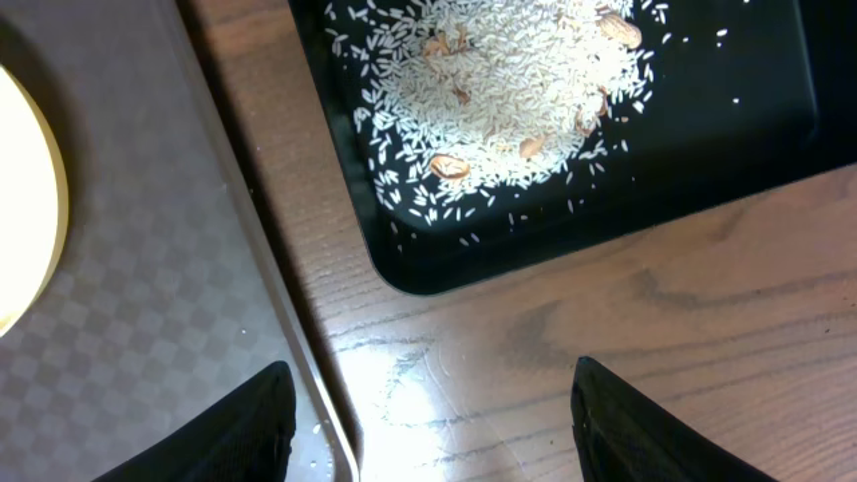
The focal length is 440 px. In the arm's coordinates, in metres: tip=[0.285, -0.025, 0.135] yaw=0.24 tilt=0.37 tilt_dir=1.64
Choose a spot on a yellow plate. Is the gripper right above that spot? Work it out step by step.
Yellow plate: pixel (34, 188)
Spot straight below the gripper: (410, 302)
Offset right in the picture ≈ -0.189 m
Offset up in the picture ≈ 0.051 m
Picture right, in the arm's axes = (cos(yaw), sin(yaw)) = (cos(0.24), sin(0.24)) = (0.971, 0.238)
Picture up, in the arm's axes = (-sin(yaw), cos(yaw)) = (-0.238, 0.971)
Move = offset right * picture right + offset up * picture up = -0.189 * (0.971, 0.238) + 0.051 * (-0.238, 0.971) = (-0.196, 0.005) m
New position = tip + move = (0.285, -0.025) + (-0.196, 0.005) = (0.089, -0.020) m
Distance to move = sqrt((-0.196)^2 + 0.005^2) = 0.196 m
Lined up (within 0.02 m)? 0.196 >= 0.02, so no
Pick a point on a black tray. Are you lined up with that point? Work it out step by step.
Black tray: pixel (718, 149)
Spot straight below the gripper: (410, 302)
Offset right in the picture ≈ 0.170 m
Offset up in the picture ≈ 0.078 m
Picture right, in the arm's axes = (cos(yaw), sin(yaw)) = (cos(0.24), sin(0.24)) = (0.971, 0.238)
Picture up, in the arm's axes = (-sin(yaw), cos(yaw)) = (-0.238, 0.971)
Move = offset right * picture right + offset up * picture up = 0.170 * (0.971, 0.238) + 0.078 * (-0.238, 0.971) = (0.147, 0.116) m
New position = tip + move = (0.285, -0.025) + (0.147, 0.116) = (0.432, 0.091) m
Distance to move = sqrt(0.147^2 + 0.116^2) = 0.187 m
Lined up (within 0.02 m)? 0.187 >= 0.02, so no
